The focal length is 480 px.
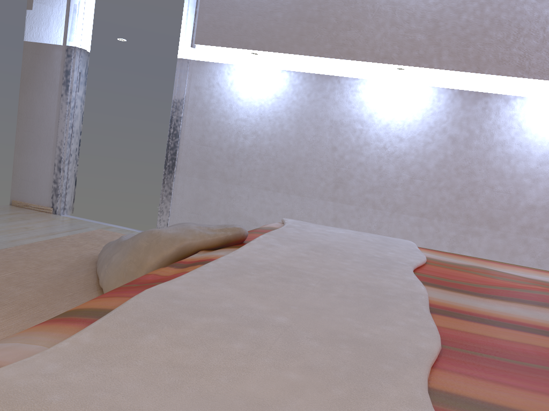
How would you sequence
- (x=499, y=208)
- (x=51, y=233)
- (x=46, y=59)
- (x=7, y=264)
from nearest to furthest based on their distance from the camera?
(x=7, y=264)
(x=499, y=208)
(x=51, y=233)
(x=46, y=59)

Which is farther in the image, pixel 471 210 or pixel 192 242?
pixel 471 210

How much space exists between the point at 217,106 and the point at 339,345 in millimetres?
2866

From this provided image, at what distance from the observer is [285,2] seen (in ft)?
9.72

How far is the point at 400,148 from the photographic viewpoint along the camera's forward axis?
121 inches

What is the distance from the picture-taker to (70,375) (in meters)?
0.51

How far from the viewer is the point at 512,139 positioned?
9.51 feet

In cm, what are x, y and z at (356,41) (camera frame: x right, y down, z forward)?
(50, -99, 287)

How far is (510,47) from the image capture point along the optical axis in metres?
2.66

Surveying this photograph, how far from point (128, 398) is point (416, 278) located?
2.86 ft

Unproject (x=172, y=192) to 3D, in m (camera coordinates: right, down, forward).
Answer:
(-0.75, -0.10, 3.50)

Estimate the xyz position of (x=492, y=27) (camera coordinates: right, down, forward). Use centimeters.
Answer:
(123, -101, 268)

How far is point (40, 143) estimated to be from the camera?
3.76 meters

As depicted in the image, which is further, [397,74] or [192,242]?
[397,74]

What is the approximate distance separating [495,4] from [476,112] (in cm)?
61

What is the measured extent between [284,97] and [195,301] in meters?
2.62

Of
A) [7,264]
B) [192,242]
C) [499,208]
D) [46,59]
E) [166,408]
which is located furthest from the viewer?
[46,59]

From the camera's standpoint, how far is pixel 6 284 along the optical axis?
1290 mm

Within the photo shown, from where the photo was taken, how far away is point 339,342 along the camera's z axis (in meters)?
0.70

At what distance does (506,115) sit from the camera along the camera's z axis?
2.90m

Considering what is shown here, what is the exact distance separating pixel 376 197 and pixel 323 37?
3.50 feet

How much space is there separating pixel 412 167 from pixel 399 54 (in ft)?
2.33

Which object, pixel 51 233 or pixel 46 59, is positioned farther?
pixel 46 59
